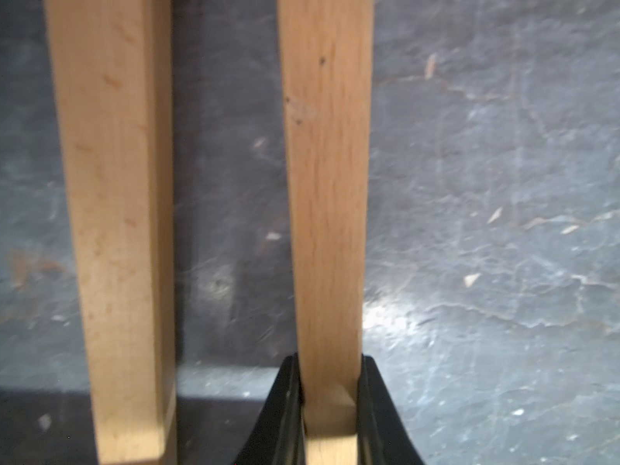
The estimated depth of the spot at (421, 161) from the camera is 8 cm.
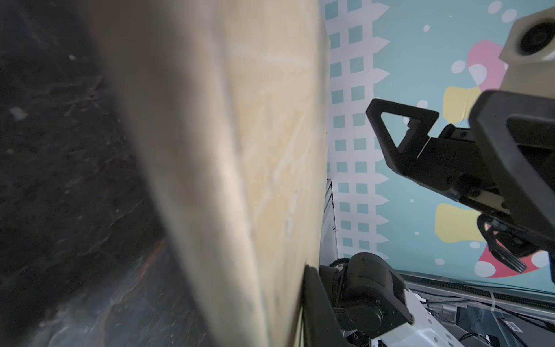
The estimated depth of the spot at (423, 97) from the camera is 42 cm.
